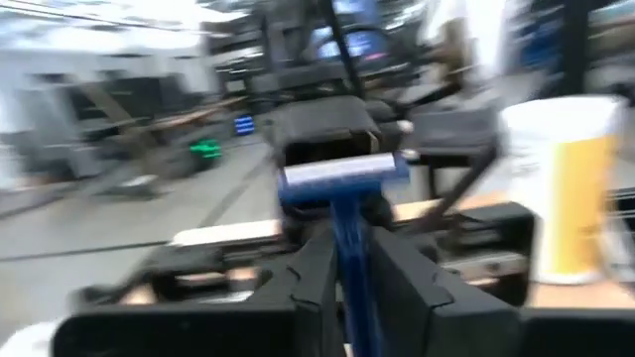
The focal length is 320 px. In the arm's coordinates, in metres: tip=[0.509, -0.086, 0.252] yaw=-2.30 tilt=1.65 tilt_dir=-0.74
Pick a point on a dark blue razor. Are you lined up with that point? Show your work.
Dark blue razor: pixel (342, 178)
Where the gripper would land, going straight down: (349, 237)
Gap right in the picture ≈ 0.001 m
Gap up in the picture ≈ -0.007 m (measured in the arm's xy plane; from this camera angle, the point appears above the landing spot)
Picture right, in the arm's axes = (cos(yaw), sin(yaw)) = (cos(-2.30), sin(-2.30)) = (-0.666, -0.746)
Picture up, in the arm's axes = (-sin(yaw), cos(yaw)) = (0.746, -0.666)
Move = gap right × picture right + gap up × picture up = 0.001 × (-0.666, -0.746) + (-0.007) × (0.746, -0.666) = (-0.006, 0.004) m
Goal = tip + move = (0.509, -0.086) + (-0.006, 0.004) = (0.503, -0.082) m
Distance to move = √((-0.006)² + 0.004²) = 0.007 m
Lined up (within 0.02 m)? 0.007 < 0.02, so yes
